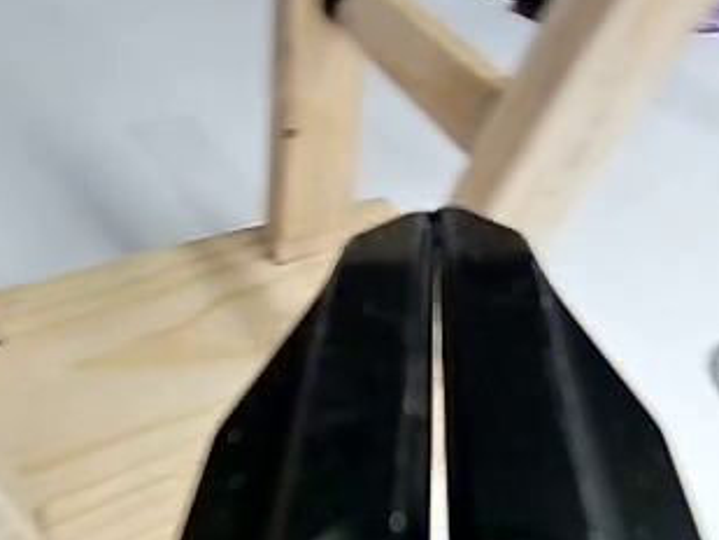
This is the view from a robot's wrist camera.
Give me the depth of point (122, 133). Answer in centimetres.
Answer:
That's 43.5 centimetres.
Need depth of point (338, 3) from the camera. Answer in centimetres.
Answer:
Looks like 22.5 centimetres.
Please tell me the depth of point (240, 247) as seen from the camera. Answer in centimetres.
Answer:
30.9 centimetres, roughly.
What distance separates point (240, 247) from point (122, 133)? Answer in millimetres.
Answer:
Around 172 millimetres.
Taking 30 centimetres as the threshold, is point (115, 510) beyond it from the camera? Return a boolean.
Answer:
False
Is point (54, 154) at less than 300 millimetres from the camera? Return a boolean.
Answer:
False
